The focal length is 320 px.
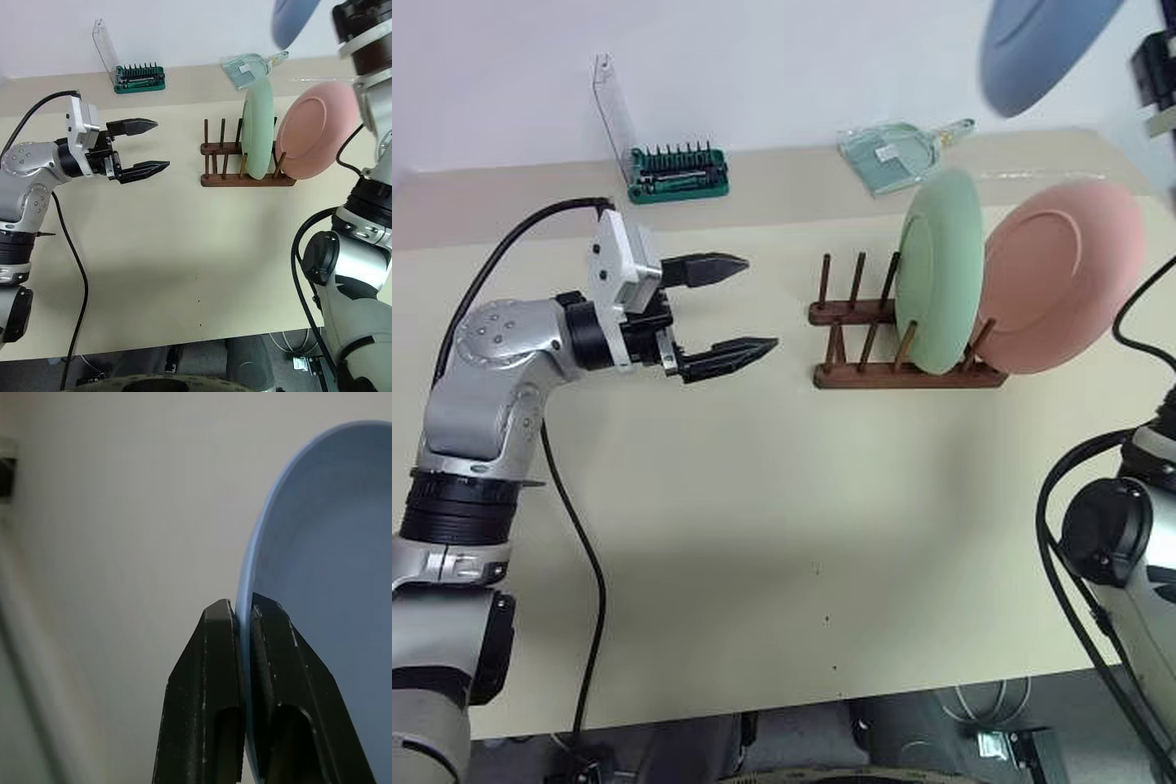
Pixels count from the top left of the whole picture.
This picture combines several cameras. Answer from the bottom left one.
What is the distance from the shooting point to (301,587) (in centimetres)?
11.9

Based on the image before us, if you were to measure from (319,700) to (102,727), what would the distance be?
91.1 centimetres

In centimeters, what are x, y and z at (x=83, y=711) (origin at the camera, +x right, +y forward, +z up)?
(-31.5, 91.4, -34.9)

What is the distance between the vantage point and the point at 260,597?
0.084m

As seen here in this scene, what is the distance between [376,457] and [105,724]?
0.877m

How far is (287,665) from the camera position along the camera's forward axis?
6.6 cm

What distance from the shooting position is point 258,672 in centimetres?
7.1

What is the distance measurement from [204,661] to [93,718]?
933 mm

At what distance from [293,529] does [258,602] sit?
4.8cm

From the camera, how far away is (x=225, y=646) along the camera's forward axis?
2.72 inches

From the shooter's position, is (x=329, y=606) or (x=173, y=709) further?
(x=329, y=606)

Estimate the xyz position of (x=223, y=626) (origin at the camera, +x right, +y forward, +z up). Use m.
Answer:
(0.006, 0.074, -0.009)

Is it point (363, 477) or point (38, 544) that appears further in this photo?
point (38, 544)

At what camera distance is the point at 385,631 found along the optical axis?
0.428ft

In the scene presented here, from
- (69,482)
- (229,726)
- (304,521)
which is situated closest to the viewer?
(229,726)

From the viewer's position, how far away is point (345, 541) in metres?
0.130

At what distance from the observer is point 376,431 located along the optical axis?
0.125m

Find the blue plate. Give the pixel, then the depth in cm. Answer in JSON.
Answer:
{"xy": [358, 596], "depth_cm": 12.8}
